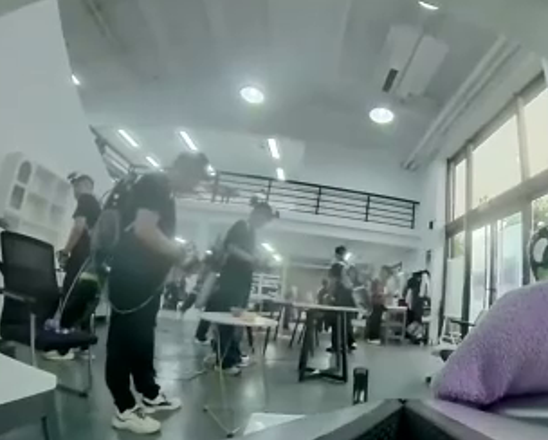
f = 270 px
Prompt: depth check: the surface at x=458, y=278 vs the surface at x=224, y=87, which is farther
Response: surface at x=224, y=87

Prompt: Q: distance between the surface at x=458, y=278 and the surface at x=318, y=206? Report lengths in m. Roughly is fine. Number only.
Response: 3.4

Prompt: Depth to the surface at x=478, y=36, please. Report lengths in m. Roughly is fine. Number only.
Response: 3.0

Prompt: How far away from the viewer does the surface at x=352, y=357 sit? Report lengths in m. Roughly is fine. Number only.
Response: 3.3

